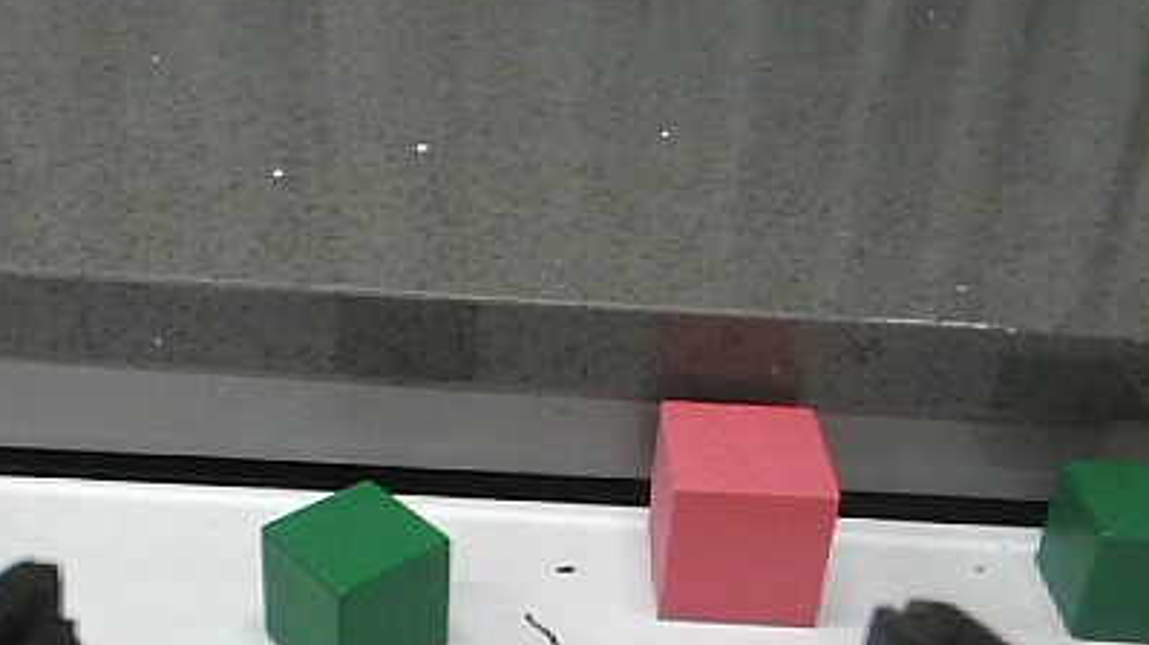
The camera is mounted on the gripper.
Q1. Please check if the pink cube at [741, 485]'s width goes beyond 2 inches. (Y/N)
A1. Y

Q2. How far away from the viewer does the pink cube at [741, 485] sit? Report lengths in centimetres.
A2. 50.0 centimetres

